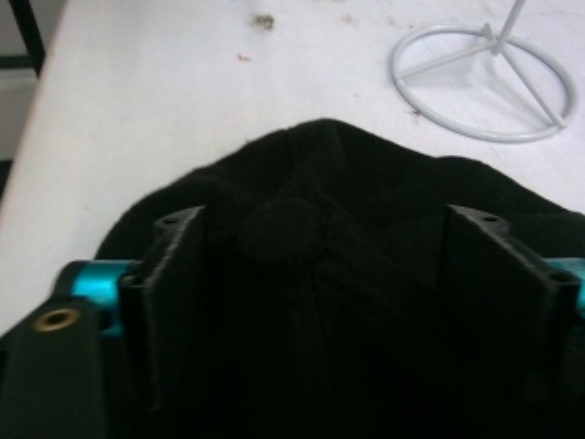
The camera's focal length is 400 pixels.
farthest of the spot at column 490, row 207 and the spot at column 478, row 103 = The spot at column 478, row 103
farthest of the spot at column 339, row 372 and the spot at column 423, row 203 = The spot at column 423, row 203
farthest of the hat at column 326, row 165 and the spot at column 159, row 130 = The spot at column 159, row 130
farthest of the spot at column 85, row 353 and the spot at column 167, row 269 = The spot at column 167, row 269
